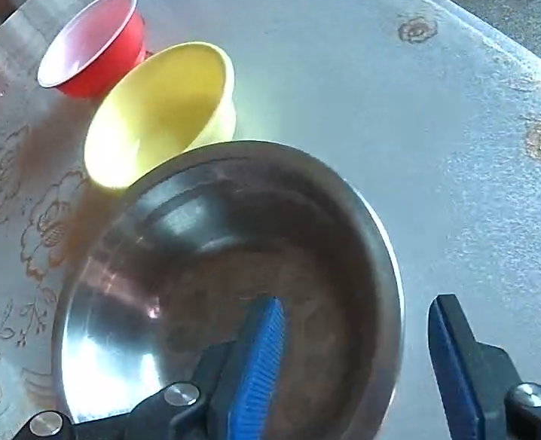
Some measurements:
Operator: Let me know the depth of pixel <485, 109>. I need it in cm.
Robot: roughly 22.8 cm
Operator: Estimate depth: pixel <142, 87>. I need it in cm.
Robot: roughly 32.1 cm
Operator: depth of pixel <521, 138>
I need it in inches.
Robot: roughly 8.4 in
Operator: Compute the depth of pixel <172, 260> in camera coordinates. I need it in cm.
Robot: roughly 24.9 cm
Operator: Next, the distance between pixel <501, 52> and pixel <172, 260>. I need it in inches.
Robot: roughly 8.9 in
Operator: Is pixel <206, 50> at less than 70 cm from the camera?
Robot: yes
